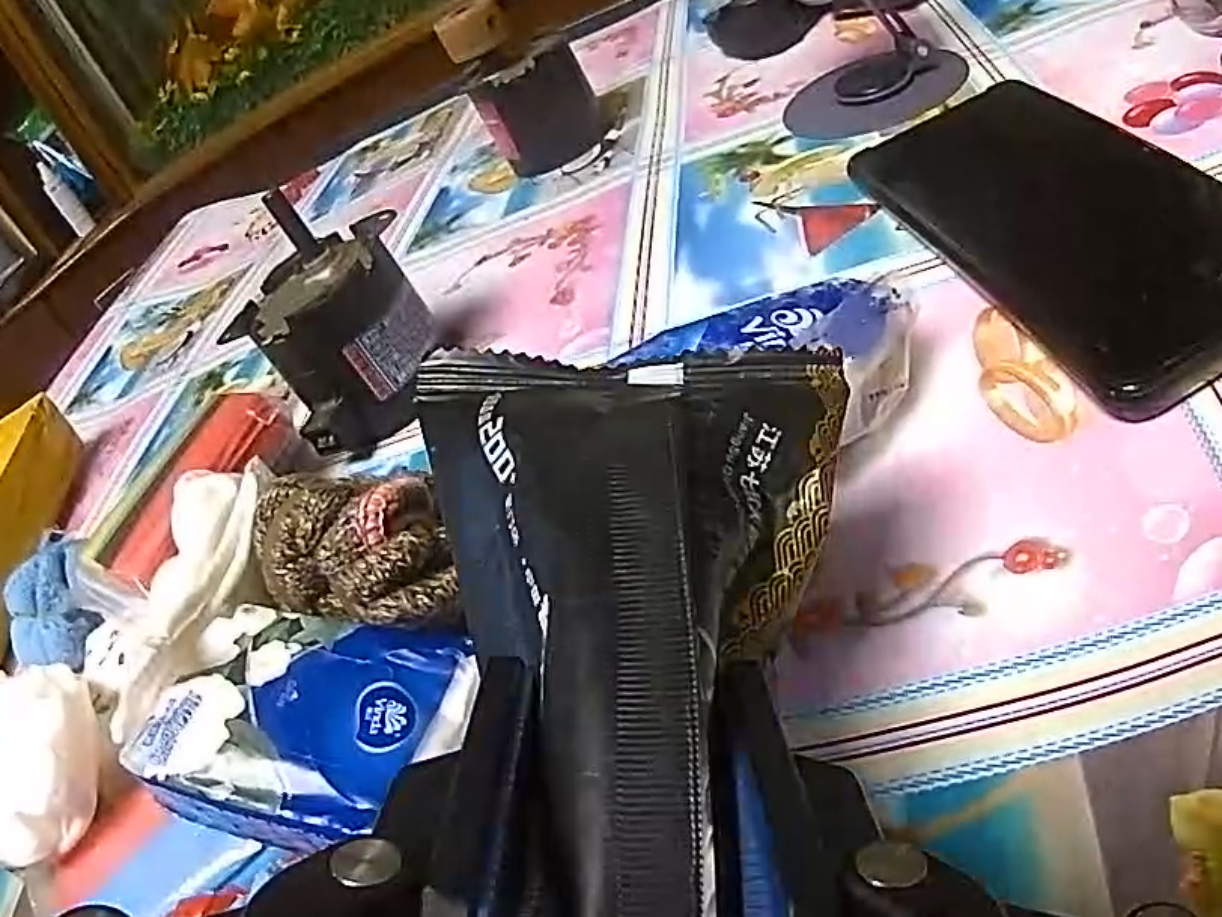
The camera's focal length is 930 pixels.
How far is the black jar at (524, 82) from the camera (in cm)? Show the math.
Actual size ~ 5.7 cm
Edge pixels: (475, 108), (576, 56)
Size in the image = sqrt((576 - 475)**2 + (108 - 56)**2) = 114 px
Depth = focal length * actual size / size in the image = 930 * 5.7 / 114 = 46.5 cm
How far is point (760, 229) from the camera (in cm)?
31.8
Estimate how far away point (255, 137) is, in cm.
142.5
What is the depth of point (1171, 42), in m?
0.286
